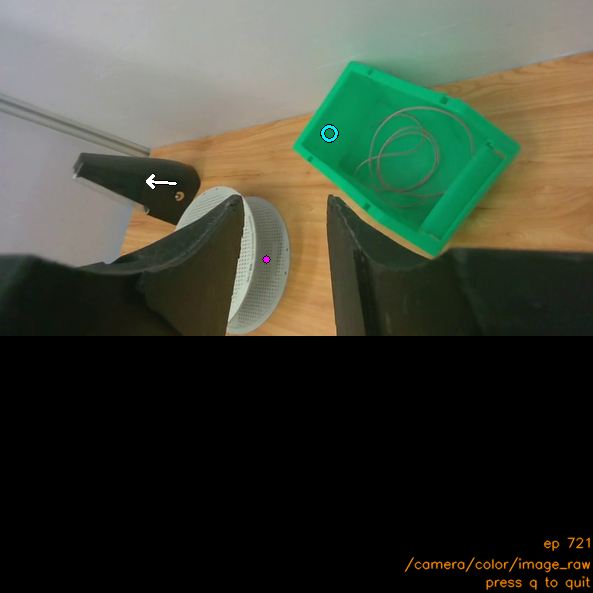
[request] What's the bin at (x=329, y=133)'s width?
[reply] Around 12.2cm
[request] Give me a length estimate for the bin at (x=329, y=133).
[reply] Around 18.3cm
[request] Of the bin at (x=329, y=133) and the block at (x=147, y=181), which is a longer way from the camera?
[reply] The block
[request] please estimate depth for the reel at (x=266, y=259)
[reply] Around 39.1cm
